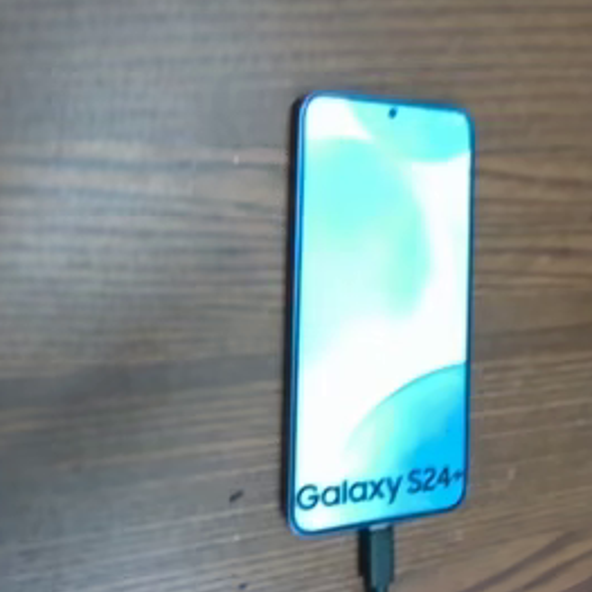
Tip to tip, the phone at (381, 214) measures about 16 centimetres.
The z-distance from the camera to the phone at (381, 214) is 27 centimetres.
